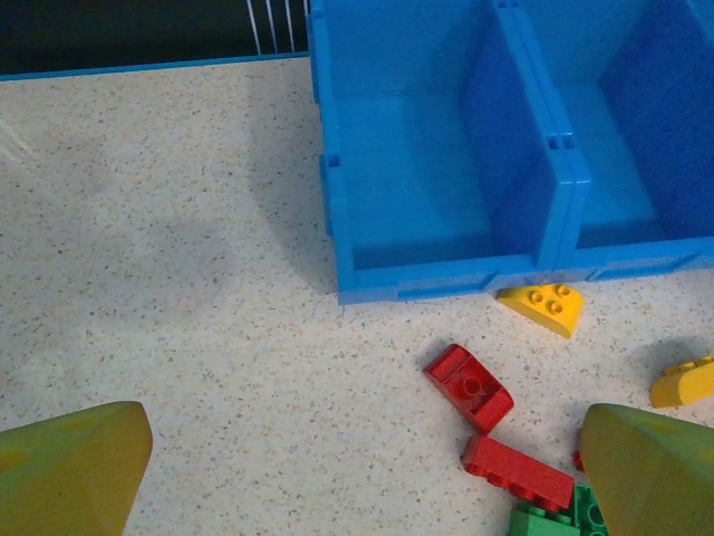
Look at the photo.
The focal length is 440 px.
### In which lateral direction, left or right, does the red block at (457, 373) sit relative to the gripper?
right

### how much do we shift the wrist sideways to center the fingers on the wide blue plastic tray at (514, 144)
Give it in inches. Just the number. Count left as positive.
-4.4

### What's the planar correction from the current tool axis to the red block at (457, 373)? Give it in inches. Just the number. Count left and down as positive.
-2.7, 5.5

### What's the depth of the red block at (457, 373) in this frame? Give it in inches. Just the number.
12.4

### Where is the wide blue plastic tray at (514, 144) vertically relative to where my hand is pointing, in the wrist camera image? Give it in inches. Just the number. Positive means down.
-0.3

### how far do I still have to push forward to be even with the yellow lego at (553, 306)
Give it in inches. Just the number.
8.5

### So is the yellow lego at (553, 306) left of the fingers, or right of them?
right

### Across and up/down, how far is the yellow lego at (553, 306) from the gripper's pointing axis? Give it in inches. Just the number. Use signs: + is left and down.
-5.7, 4.1

